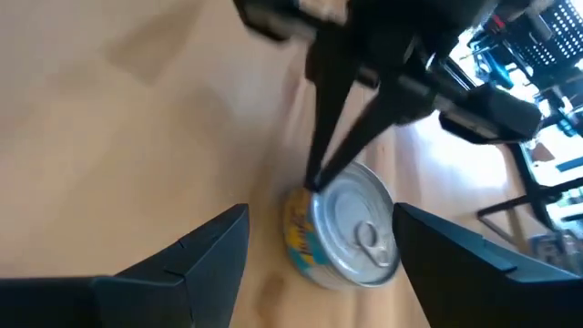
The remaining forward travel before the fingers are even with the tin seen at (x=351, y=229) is 69 mm.
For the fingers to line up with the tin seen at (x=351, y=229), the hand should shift 24 mm to the right.
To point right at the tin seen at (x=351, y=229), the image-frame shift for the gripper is down.
